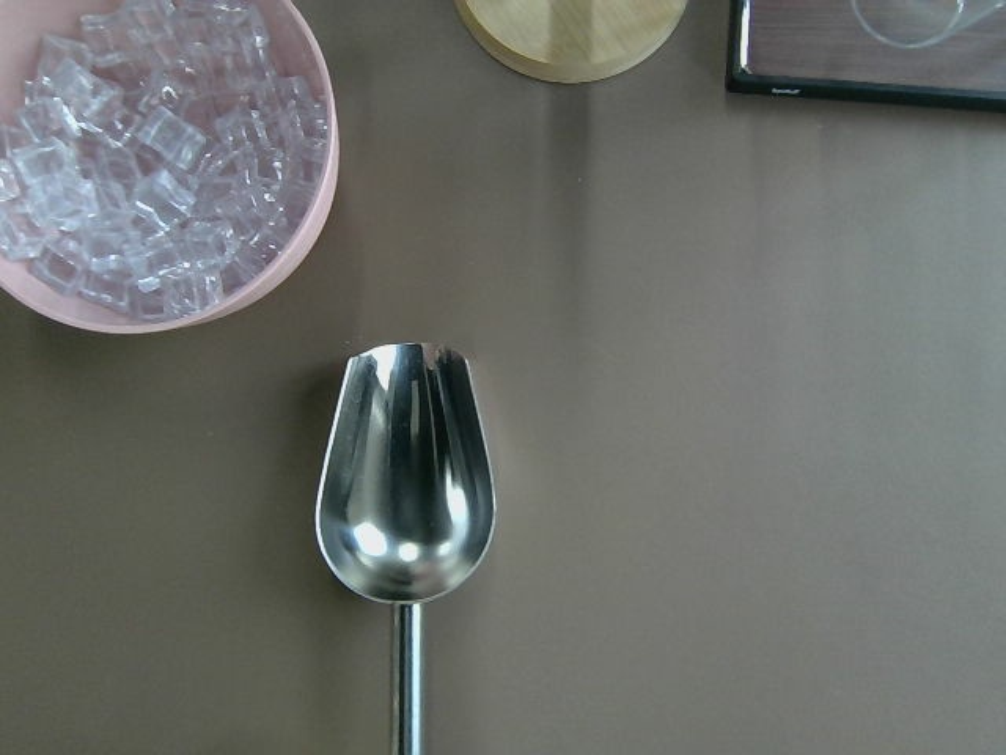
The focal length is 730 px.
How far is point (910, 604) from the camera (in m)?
0.420
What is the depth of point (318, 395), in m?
0.439
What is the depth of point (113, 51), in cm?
39.7
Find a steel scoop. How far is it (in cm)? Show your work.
Position in the image: (406, 480)
Edge pixels: (317, 532), (480, 562)
Span in pixels = sqrt((480 - 317)^2 + (562 - 532)^2) = 166 px
Physical span ≈ 9.0 cm
Depth = focal length * physical span / span in pixels = 730 * 9.0 / 166 = 39.6 cm
